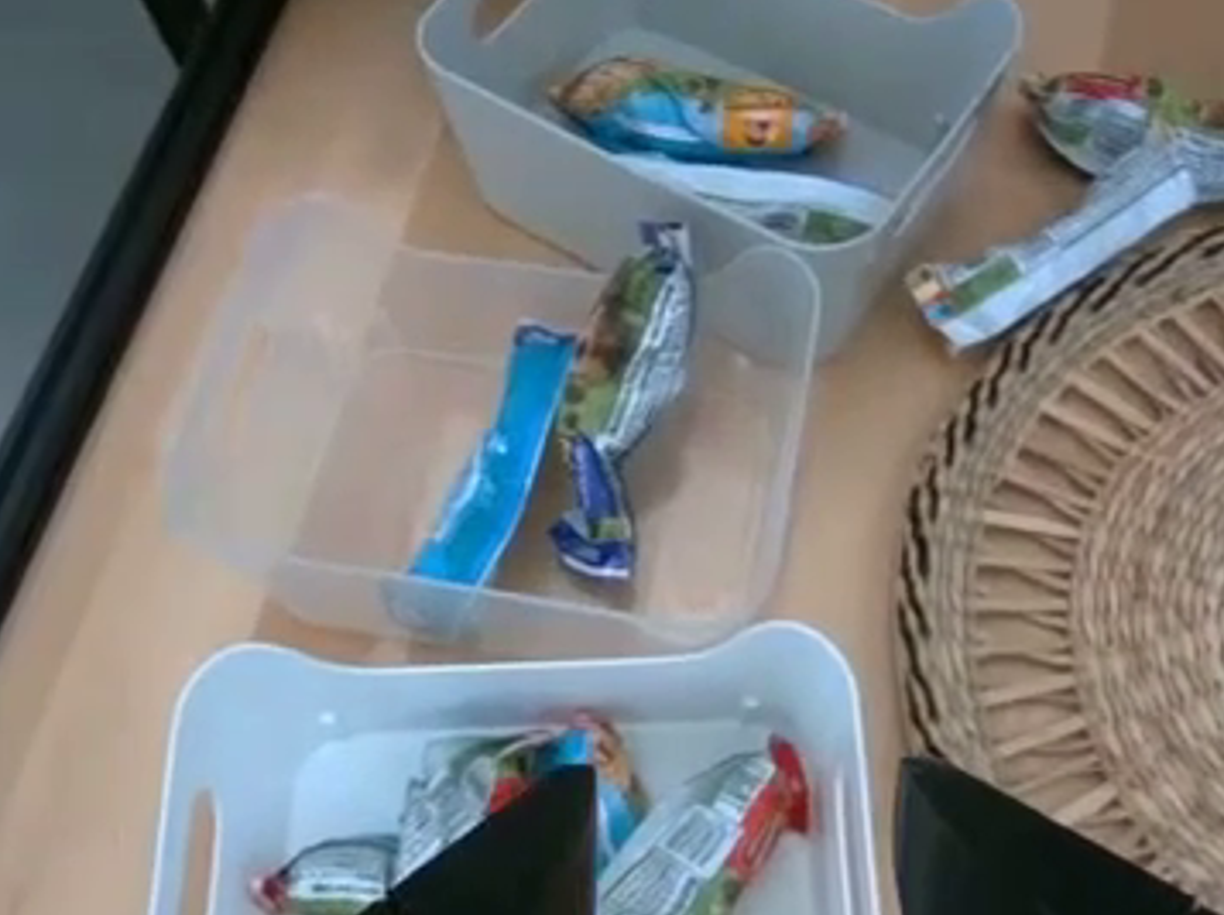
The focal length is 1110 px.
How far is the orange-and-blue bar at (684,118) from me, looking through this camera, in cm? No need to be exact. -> ~47 centimeters.
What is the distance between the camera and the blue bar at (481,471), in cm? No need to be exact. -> ~41 centimeters.
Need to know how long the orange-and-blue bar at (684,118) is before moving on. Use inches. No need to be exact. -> ~5 inches.
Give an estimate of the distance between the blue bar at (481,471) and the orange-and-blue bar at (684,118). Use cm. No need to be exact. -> ~19 centimeters.
